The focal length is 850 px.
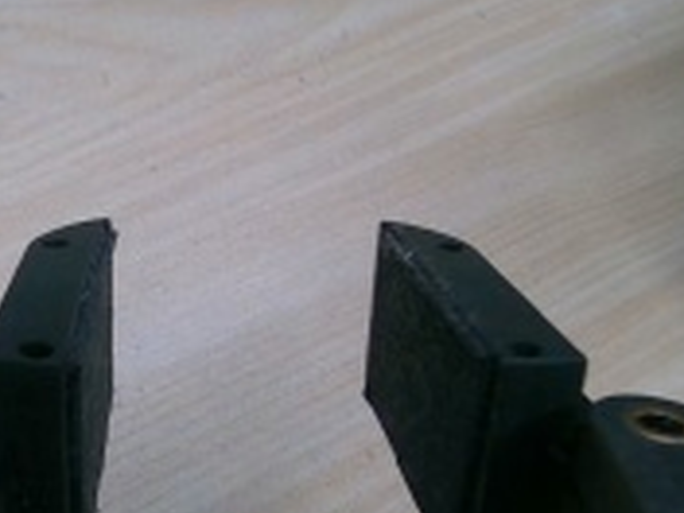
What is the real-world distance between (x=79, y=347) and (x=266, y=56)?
5.41 inches

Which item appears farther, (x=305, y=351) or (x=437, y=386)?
(x=305, y=351)

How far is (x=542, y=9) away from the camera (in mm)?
250

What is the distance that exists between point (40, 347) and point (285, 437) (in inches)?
2.97

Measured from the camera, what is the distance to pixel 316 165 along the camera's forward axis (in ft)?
0.620

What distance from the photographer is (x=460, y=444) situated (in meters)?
0.087

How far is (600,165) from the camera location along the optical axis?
0.712 feet

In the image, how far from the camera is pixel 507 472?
85 millimetres

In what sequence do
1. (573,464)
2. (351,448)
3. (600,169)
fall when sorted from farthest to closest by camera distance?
(600,169) → (351,448) → (573,464)

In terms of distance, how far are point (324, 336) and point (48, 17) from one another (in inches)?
3.96

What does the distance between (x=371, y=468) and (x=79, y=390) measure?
81mm

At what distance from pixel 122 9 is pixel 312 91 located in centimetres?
5.0

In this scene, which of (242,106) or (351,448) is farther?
(242,106)

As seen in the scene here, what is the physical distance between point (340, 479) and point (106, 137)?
86 millimetres

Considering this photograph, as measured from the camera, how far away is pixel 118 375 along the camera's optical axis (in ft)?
0.472

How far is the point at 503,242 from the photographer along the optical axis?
0.192m

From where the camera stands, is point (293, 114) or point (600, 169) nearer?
point (293, 114)

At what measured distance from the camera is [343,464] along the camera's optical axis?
148mm

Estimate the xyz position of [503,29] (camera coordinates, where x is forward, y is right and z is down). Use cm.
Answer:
(23.9, 4.1, -6.0)

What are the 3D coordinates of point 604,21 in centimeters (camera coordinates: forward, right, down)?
(25.5, 7.1, -6.5)

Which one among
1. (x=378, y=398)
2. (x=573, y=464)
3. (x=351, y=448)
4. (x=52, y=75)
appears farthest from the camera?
(x=52, y=75)

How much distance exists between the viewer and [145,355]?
14.8cm

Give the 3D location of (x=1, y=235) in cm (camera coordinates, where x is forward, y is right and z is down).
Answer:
(15.3, -6.5, -0.4)
